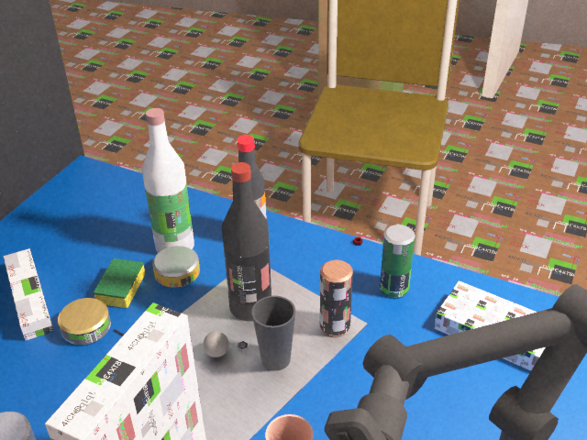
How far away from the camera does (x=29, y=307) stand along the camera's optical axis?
4.302ft

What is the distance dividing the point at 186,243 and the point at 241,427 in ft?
1.390

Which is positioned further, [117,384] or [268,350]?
[268,350]

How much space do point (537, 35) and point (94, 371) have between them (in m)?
3.535

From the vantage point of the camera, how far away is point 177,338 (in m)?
0.957

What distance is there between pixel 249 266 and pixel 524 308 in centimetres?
47.1

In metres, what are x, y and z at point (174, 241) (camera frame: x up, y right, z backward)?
(-0.041, -0.225, -1.438)

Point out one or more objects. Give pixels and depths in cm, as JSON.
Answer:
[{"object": "can", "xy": [396, 260], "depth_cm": 130.9}, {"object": "ball", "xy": [215, 344], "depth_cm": 123.9}]

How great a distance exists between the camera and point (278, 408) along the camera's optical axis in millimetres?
1184

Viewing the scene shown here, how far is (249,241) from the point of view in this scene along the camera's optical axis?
1213 millimetres

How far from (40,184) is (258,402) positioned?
0.759 m

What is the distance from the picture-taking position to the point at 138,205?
1.591 m

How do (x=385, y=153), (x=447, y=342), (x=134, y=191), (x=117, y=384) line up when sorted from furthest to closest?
(x=385, y=153) > (x=134, y=191) > (x=447, y=342) > (x=117, y=384)

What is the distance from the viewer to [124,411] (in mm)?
885

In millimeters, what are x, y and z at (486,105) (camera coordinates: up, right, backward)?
(517, 874, -3441)

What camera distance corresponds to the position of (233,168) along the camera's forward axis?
3.829 feet

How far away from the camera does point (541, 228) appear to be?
276.9cm

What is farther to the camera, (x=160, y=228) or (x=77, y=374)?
(x=160, y=228)
